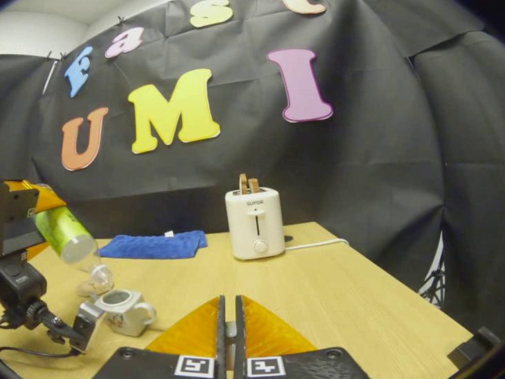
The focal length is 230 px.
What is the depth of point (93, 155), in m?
0.847
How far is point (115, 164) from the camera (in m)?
0.826
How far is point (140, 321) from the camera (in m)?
0.255
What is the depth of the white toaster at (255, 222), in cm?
51.6
